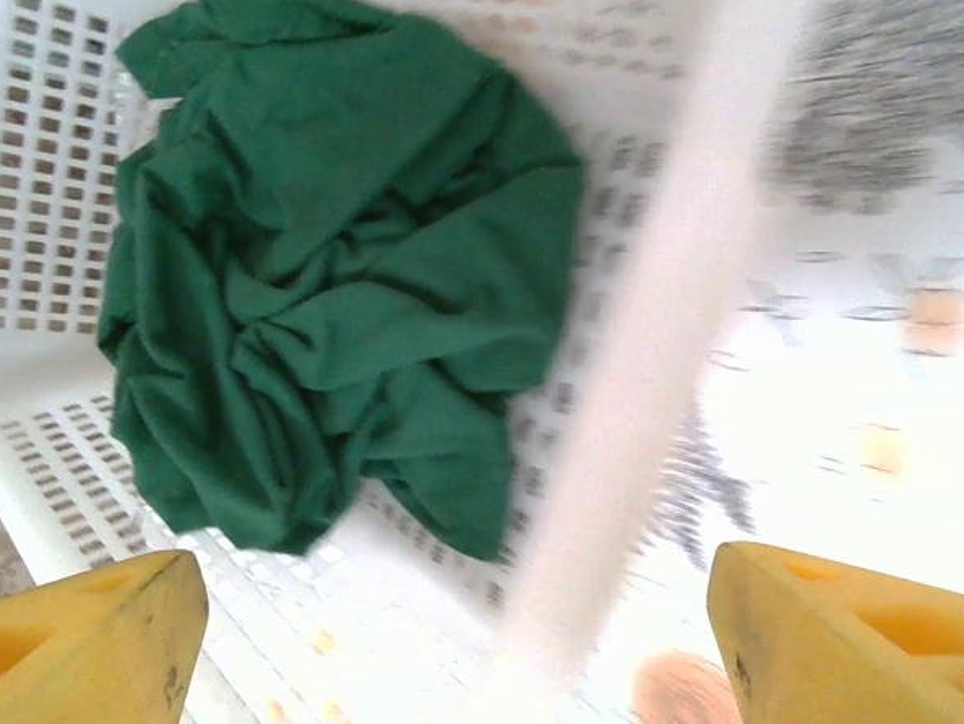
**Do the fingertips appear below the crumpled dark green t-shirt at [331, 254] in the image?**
Yes.

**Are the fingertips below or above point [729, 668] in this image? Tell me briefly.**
The fingertips appear above point [729, 668] in the image.

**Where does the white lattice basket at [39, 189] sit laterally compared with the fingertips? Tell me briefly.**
Best guess: 0.206 m left.

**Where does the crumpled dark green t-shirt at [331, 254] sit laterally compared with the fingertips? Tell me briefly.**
Best guess: 0.043 m left.

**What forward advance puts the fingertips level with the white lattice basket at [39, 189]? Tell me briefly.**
Roughly 0.249 m.

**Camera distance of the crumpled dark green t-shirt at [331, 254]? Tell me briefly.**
Estimated at 0.230 m.

